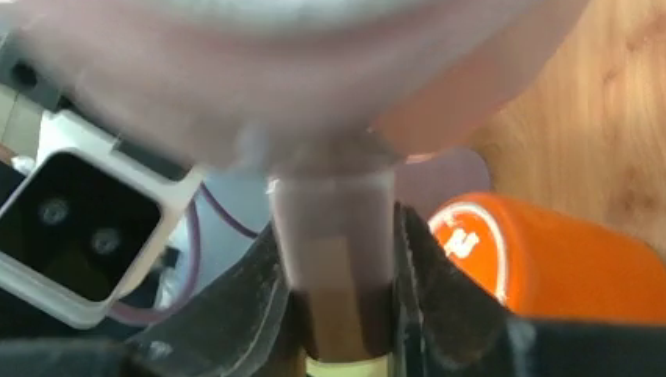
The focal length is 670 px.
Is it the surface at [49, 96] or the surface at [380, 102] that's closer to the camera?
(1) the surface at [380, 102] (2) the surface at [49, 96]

1

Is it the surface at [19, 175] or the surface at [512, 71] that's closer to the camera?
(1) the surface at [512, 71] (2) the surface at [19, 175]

1

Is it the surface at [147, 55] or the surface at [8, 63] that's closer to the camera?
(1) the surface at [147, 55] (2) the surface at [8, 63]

1

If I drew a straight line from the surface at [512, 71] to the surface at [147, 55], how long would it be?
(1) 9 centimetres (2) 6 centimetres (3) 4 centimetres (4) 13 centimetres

3

